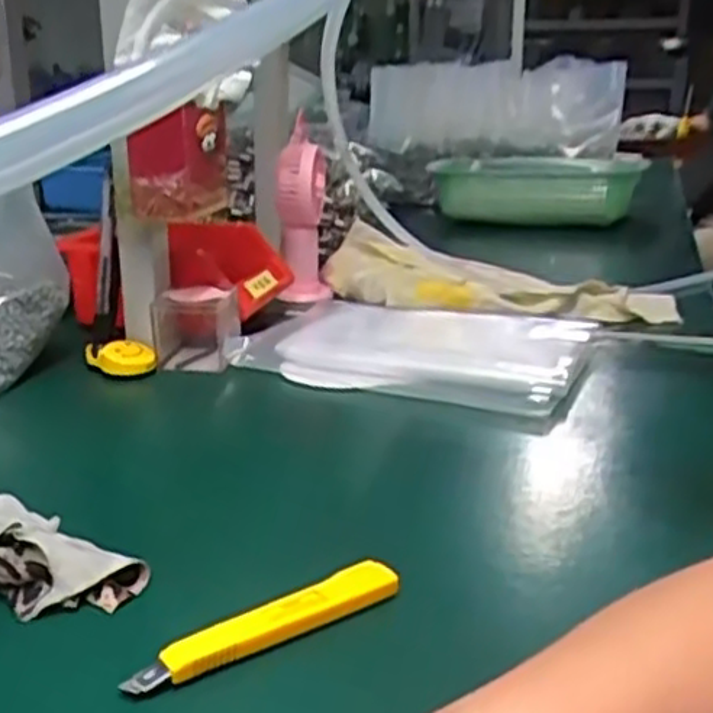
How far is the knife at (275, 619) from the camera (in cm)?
38.8
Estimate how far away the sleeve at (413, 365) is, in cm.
73.3
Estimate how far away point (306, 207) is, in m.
0.884
